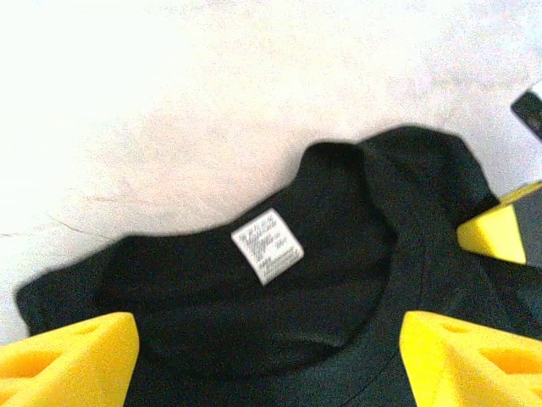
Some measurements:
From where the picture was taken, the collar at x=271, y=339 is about 6.8 inches away.
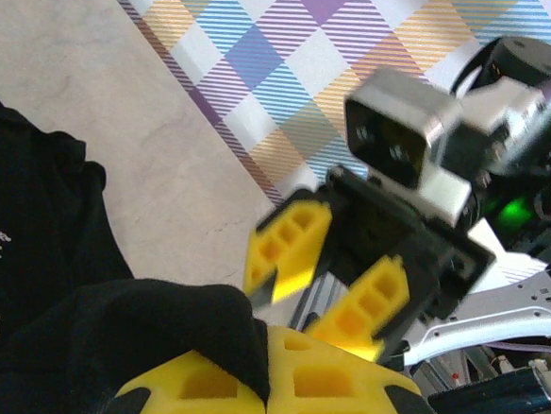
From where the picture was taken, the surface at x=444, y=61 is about 24.3 inches away.
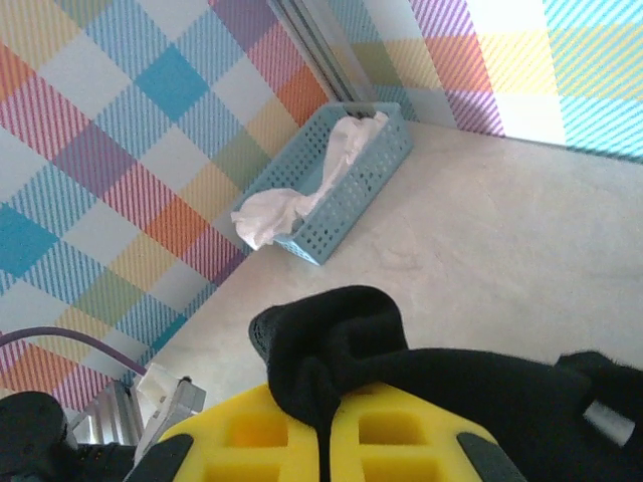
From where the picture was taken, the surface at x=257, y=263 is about 28.5 inches away.
